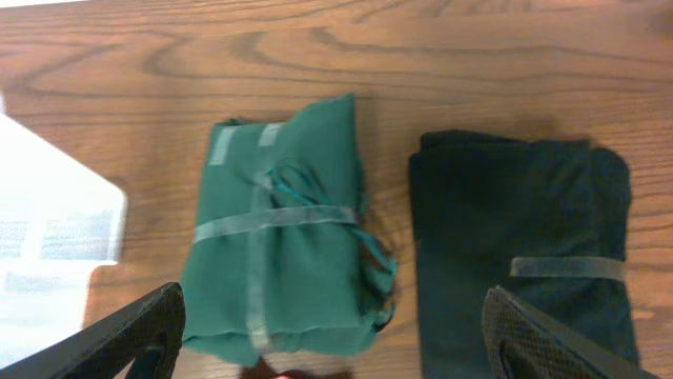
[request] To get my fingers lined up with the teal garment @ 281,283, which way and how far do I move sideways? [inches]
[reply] left by 1.4 inches
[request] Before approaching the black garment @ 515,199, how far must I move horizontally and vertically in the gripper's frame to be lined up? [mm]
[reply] right by 124 millimetres, then down by 32 millimetres
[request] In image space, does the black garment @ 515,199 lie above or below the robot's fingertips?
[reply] above
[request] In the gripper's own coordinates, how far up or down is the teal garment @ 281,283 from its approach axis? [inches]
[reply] down by 3.1 inches
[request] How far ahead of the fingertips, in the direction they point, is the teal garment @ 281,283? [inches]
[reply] 4.1 inches
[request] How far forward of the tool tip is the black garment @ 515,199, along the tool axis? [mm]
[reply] 137 millimetres
